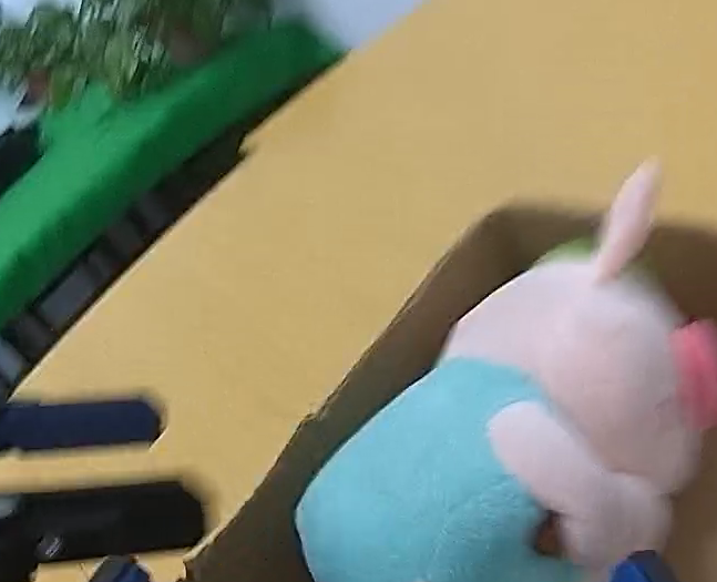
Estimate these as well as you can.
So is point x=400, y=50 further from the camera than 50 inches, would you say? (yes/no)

no

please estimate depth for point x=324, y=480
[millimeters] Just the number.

203

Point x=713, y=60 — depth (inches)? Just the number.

18.2

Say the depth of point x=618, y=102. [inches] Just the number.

18.6

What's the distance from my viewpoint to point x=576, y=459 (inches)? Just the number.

6.9

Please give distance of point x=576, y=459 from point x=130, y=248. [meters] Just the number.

1.038

